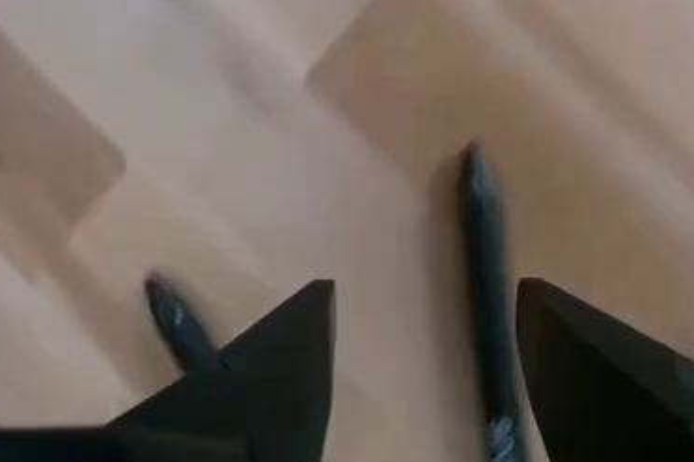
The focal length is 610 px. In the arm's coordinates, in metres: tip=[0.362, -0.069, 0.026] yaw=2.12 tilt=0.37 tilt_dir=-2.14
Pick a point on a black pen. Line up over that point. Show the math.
Black pen: at (480, 207)
Where the gripper would land: (443, 271)
Gap right in the image: about 0.009 m
Gap up in the image: about 0.015 m
Image right, in the arm's axes = (cos(yaw), sin(yaw)) = (cos(2.12), sin(2.12)) = (-0.522, 0.853)
Image up, in the arm's axes = (-sin(yaw), cos(yaw)) = (-0.853, -0.522)
Move = gap right * image right + gap up * image up = 0.009 * (-0.522, 0.853) + 0.015 * (-0.853, -0.522) = (-0.017, 0.000) m
Target = tip + move = (0.362, -0.069) + (-0.017, 0.000) = (0.345, -0.069) m
Length of the move = sqrt((-0.017)^2 + 0.000^2) = 0.017 m
Lined up before moving (within 0.02 m)? 0.017 < 0.02, so yes
